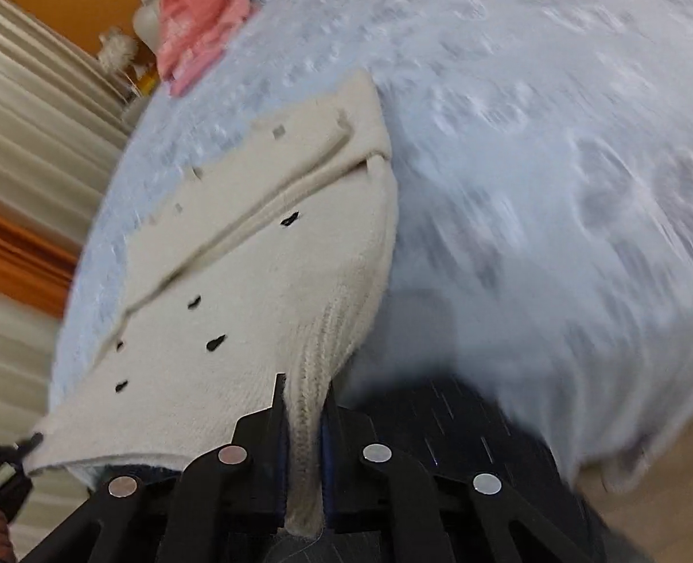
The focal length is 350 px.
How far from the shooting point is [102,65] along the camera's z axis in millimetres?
1582

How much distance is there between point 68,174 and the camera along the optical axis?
1391mm

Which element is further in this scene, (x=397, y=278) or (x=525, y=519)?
(x=397, y=278)

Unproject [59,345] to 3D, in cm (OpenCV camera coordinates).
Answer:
(-74.5, 16.3, 70.1)

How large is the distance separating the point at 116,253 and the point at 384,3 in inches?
31.32

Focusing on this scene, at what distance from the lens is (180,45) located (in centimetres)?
117.0

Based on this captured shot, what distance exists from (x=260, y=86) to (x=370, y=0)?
325 mm

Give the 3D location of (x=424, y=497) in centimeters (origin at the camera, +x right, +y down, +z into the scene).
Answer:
(1.8, 4.5, 6.4)

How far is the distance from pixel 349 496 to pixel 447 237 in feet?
0.830

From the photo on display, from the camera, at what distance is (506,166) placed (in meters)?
0.288

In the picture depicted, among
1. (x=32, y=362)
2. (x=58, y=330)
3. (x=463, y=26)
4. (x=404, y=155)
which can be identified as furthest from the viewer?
(x=58, y=330)

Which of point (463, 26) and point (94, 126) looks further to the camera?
point (94, 126)

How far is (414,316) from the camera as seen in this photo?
276mm

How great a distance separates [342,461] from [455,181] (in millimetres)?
288

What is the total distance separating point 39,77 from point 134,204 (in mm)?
1719

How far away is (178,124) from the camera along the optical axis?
2.758 ft

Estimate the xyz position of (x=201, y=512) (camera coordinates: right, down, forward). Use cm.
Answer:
(-2.7, 4.6, 5.5)

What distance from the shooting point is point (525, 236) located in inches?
10.06

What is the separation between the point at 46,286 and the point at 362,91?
150.0cm

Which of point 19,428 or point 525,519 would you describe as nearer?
point 525,519

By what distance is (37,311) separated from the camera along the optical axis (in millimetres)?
1075

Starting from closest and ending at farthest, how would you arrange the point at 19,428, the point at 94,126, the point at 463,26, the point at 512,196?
1. the point at 512,196
2. the point at 463,26
3. the point at 19,428
4. the point at 94,126

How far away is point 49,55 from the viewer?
1309mm
